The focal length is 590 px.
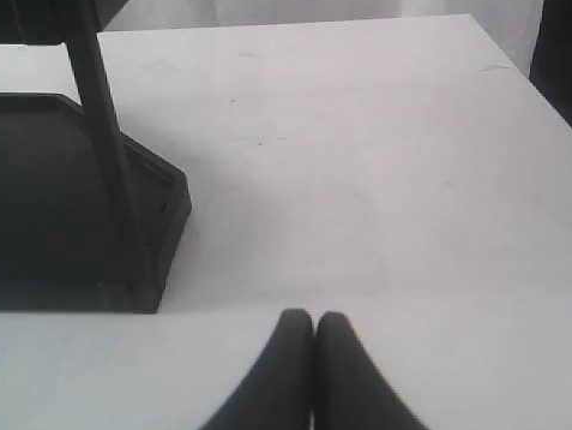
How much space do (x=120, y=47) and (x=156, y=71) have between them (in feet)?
0.31

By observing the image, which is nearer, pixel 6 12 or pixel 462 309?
pixel 6 12

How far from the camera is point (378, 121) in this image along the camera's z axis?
492mm

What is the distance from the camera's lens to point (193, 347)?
31.9 cm

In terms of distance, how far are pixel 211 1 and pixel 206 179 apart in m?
0.32

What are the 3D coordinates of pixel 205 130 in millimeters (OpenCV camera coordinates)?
(-69, -73, 512)

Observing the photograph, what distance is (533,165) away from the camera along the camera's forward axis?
41.9 cm

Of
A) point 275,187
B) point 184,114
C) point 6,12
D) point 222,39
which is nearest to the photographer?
point 6,12

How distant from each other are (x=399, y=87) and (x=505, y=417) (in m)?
0.34

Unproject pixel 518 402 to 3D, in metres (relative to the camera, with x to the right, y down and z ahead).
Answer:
(0.107, 0.086, 0.271)

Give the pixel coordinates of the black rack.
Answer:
(118, 174)

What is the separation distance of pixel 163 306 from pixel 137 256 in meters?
0.05

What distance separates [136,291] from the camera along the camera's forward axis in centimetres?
33.2

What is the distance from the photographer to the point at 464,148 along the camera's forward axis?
44.5 centimetres

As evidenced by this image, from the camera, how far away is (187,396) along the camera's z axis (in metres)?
0.29

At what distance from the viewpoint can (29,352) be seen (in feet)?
1.09

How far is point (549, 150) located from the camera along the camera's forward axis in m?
0.43

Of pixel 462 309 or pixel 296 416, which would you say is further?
pixel 462 309
